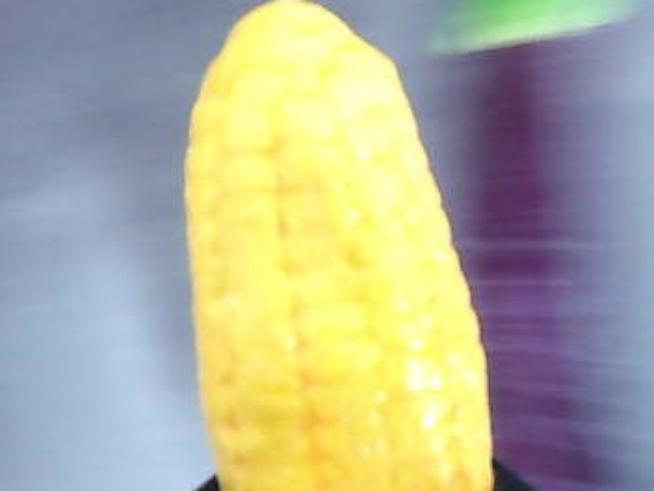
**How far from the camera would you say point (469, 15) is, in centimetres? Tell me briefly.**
In this image, the depth of point (469, 15) is roughly 21.4 centimetres.

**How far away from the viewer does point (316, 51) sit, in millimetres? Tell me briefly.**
Point (316, 51) lies at roughly 104 millimetres from the camera.

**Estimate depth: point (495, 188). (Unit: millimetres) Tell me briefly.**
In camera coordinates, point (495, 188) has a depth of 220 millimetres.

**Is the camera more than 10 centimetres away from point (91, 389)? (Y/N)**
Y

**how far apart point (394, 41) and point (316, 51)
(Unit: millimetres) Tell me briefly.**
As the crow flies, point (394, 41) to point (316, 51) is 112 millimetres.

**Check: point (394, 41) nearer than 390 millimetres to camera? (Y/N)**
Y

